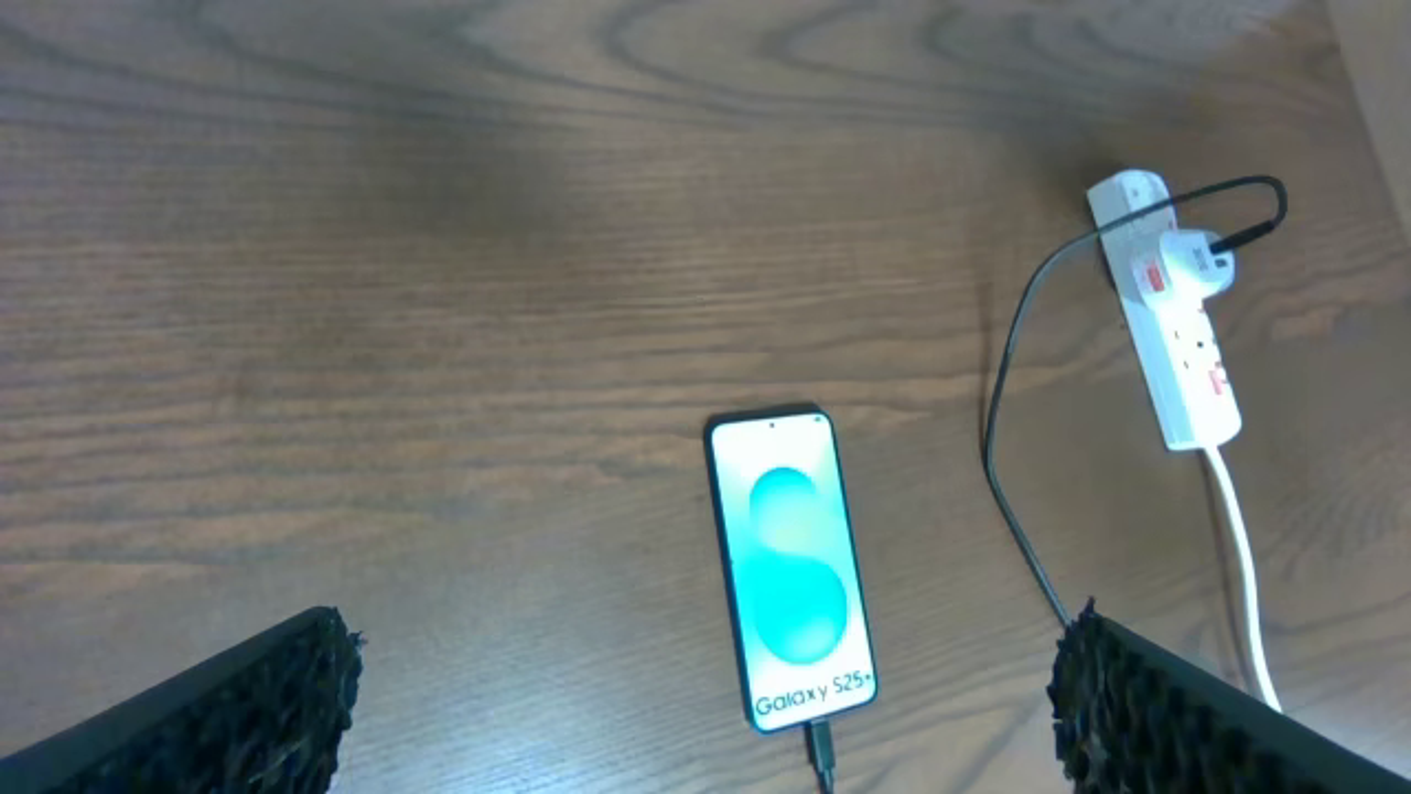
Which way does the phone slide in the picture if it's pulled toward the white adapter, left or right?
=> right
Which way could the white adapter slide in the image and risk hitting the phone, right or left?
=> left
